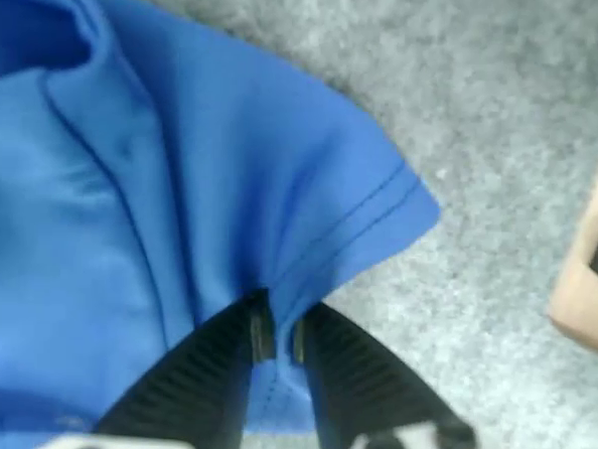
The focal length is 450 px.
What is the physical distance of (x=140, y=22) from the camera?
0.280ft

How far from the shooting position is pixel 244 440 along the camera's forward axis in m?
0.16

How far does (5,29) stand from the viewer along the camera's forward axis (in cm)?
8.2

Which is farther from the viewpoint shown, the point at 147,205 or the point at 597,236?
the point at 597,236

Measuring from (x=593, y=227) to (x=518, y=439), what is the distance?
9.0 centimetres

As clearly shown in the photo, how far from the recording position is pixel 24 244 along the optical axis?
0.347ft

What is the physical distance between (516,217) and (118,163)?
99 millimetres

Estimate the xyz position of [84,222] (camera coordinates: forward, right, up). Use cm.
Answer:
(10.3, -4.8, 0.0)

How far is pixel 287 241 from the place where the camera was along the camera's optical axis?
0.11 m

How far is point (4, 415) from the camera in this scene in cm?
12.4

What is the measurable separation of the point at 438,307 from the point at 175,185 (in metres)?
0.08

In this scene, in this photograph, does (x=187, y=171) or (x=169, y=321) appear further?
(x=169, y=321)

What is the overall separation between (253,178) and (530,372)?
0.12 meters

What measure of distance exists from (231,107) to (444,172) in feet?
0.18

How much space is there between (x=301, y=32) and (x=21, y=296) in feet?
0.30

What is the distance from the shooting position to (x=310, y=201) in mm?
104

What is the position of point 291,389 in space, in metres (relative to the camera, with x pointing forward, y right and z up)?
(0.130, -0.002, -0.047)

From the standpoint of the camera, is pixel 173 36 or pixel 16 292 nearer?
pixel 173 36

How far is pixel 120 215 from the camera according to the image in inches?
4.06

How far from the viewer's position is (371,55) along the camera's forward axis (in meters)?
0.10

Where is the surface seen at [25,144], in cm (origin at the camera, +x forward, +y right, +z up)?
(9.0, -5.3, 1.6)
